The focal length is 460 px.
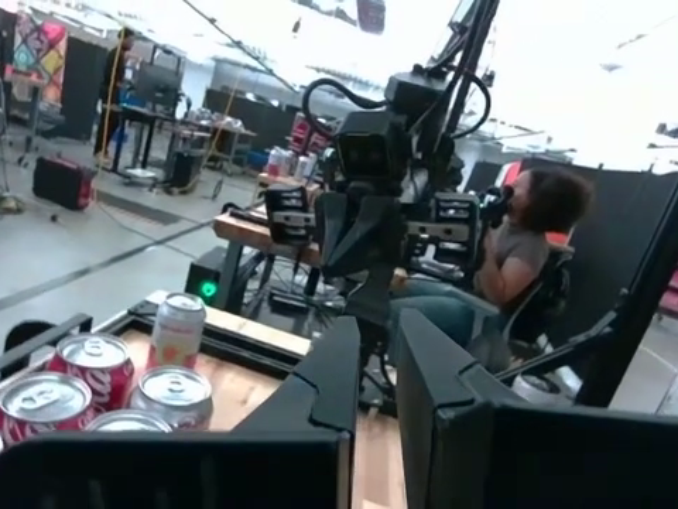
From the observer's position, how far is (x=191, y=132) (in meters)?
5.49

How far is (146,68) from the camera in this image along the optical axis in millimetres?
5076

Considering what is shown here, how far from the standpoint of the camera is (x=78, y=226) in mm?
3827

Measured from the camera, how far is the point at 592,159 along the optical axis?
15.560 ft

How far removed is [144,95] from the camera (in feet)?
16.92

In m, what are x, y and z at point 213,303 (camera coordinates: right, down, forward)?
(-0.583, 0.227, 2.097)

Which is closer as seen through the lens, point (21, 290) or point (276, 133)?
point (21, 290)

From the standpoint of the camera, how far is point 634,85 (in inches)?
169.82

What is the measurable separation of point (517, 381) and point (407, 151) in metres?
0.40

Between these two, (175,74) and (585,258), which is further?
(175,74)

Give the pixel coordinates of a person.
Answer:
(523, 242)

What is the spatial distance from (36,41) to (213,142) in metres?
2.09

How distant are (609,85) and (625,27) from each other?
513mm

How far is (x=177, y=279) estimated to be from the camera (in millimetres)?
3360

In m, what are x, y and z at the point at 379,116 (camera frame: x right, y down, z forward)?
(0.033, -0.114, 0.382)

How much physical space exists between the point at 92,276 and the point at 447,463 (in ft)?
10.98

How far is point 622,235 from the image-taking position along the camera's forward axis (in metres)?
3.50

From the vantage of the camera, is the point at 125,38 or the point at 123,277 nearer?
the point at 123,277
